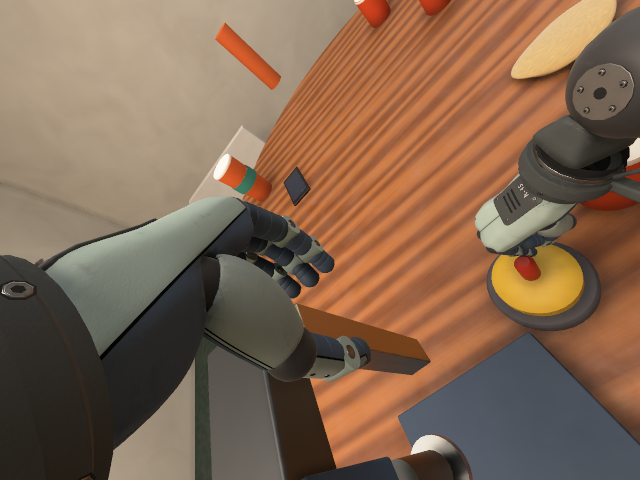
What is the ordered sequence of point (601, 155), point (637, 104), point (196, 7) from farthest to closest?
point (196, 7) > point (601, 155) > point (637, 104)

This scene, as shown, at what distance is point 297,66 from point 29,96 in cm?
214.8

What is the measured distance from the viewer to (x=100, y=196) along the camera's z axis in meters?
2.767

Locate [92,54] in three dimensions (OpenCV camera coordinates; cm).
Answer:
(-172.9, -141.0, 210.4)

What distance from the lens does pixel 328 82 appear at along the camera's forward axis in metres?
1.032

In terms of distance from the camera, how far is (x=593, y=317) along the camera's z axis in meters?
0.328

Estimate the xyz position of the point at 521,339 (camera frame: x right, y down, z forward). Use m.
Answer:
(0.252, 0.125, 0.347)

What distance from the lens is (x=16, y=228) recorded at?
2.246 metres

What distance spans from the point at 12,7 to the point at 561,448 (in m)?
3.285

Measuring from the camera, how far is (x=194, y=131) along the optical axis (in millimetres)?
2666

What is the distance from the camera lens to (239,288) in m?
0.077

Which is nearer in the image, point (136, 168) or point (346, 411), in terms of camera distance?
point (346, 411)

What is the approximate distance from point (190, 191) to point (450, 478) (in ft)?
10.794

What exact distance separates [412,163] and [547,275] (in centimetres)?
35.9

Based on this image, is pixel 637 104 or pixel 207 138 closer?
pixel 637 104

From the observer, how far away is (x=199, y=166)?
289.2 cm

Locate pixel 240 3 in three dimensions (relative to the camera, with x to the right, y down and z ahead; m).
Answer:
(-0.629, -1.871, 2.189)

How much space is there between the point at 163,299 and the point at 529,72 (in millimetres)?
653

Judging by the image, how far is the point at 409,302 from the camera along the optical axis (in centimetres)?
49.3

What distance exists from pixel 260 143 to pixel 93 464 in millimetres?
2515

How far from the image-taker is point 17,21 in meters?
1.885

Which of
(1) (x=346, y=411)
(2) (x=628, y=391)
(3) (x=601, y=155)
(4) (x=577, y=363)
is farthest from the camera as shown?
(1) (x=346, y=411)

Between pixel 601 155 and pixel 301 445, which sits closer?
pixel 301 445
